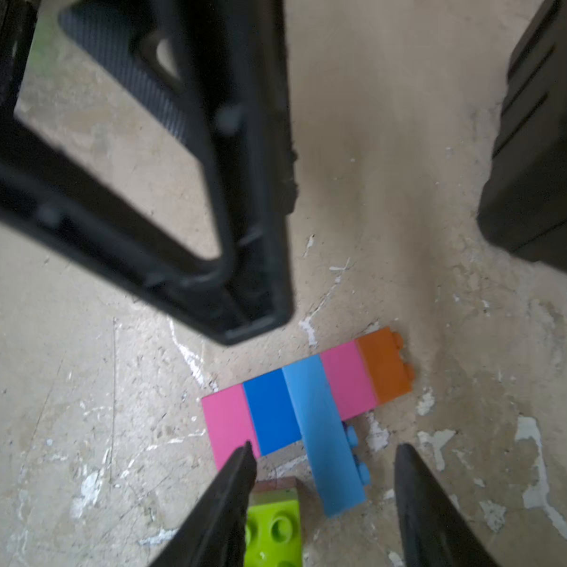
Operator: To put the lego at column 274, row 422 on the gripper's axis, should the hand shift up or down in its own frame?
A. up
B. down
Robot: B
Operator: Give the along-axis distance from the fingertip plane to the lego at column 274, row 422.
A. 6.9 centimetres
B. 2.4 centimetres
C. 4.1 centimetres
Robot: C
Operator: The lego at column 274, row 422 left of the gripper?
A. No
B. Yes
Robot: B
